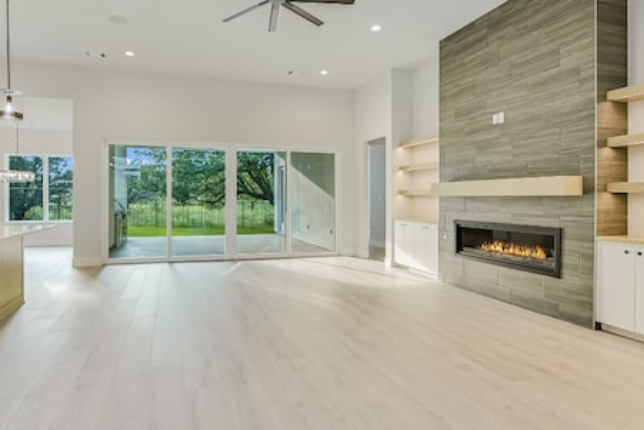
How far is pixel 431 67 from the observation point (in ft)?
21.8

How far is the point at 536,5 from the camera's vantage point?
14.0 ft

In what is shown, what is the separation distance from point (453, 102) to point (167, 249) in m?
5.60

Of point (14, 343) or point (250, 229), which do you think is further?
point (250, 229)

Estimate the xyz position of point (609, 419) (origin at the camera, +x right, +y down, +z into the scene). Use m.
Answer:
(1.59, 1.12, 2.42)

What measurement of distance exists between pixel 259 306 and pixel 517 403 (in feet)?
9.07

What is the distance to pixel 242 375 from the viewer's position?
2.84 m

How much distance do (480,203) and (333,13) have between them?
3.06 metres

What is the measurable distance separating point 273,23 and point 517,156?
10.3 ft

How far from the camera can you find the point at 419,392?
2.67 m

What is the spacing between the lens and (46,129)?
952 centimetres

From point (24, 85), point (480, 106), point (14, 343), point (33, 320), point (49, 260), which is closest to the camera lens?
point (14, 343)

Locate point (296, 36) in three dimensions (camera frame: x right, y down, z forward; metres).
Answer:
(-0.37, -2.55, 5.36)

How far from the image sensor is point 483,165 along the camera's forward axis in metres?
5.16

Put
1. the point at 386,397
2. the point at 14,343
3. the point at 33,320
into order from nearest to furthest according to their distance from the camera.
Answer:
the point at 386,397 < the point at 14,343 < the point at 33,320

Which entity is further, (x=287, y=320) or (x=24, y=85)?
(x=24, y=85)

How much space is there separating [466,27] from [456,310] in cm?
372

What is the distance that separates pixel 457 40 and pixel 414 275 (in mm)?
3589

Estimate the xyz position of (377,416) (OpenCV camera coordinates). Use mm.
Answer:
(304, 1126, 2366)

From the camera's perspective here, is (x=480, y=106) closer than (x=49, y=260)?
Yes

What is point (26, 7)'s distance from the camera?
4295mm

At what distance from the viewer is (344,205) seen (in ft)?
27.5

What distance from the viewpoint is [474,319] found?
4.24m
